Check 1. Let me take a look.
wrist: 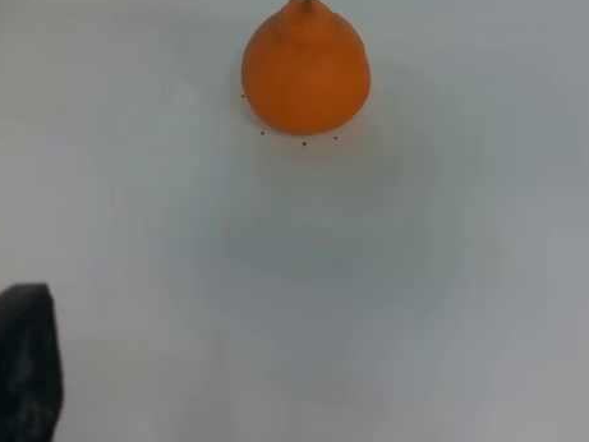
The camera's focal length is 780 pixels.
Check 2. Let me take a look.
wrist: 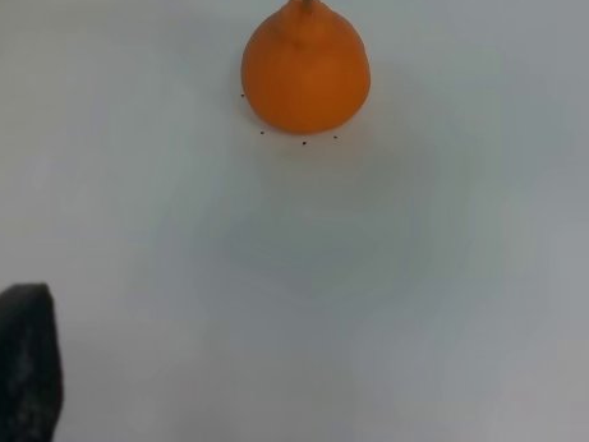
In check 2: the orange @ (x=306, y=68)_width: 7.8 centimetres
